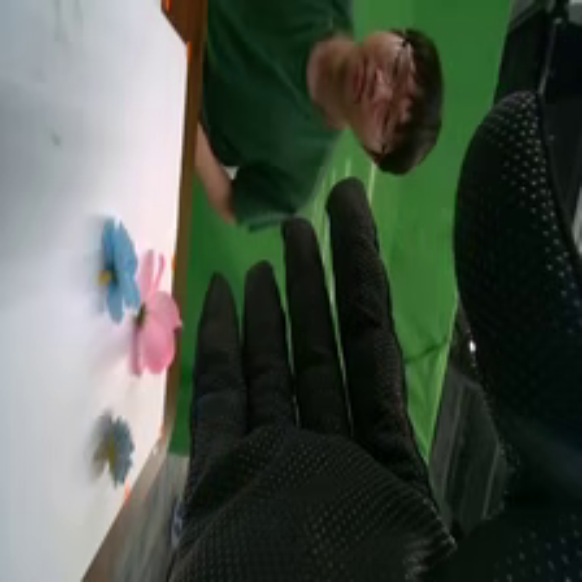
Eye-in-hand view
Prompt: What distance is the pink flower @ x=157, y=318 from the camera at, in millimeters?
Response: It's roughly 294 millimeters from the lens.

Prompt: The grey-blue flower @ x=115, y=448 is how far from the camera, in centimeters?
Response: Approximately 25.7 centimeters.

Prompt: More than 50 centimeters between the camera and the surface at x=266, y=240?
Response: yes

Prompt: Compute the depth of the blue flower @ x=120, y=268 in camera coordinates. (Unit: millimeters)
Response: That's 234 millimeters.

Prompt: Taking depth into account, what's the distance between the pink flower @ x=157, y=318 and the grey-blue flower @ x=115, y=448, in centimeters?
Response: approx 7.5 centimeters

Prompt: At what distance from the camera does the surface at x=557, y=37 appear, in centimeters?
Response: Roughly 185.3 centimeters from the viewpoint.

